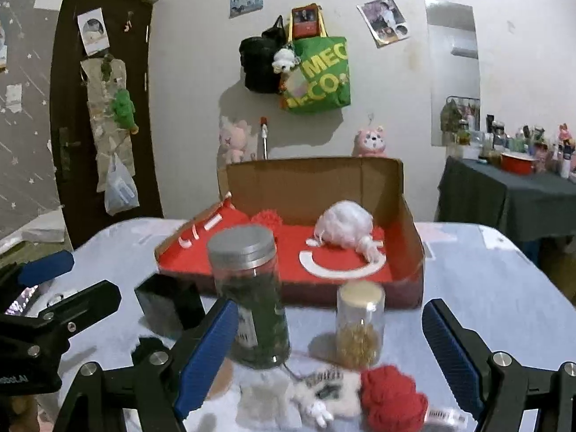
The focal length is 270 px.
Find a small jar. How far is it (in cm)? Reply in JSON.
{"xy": [359, 322], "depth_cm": 20.8}
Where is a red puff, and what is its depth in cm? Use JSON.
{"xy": [392, 402], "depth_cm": 16.3}
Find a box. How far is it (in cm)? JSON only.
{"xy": [412, 229], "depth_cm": 35.2}
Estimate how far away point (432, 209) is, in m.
1.493
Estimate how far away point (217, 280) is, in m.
0.201
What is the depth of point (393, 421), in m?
0.150
